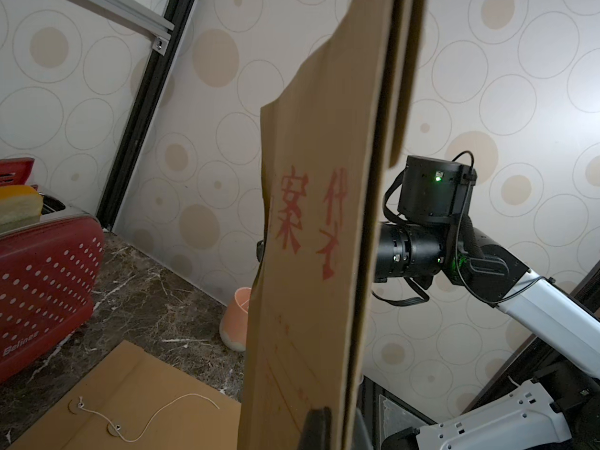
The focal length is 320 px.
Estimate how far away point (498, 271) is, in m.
0.348
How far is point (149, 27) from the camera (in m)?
0.605
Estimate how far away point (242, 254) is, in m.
0.788
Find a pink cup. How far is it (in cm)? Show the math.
Position in the image: (236, 318)
Edge pixels: (231, 349), (237, 289)
Apparent span = sqrt((237 - 231)^2 + (349 - 289)^2) = 60 px
Physical span ≈ 11.3 cm
Distance = focal length * physical span / apparent span = 320 * 11.3 / 60 = 60.3 cm
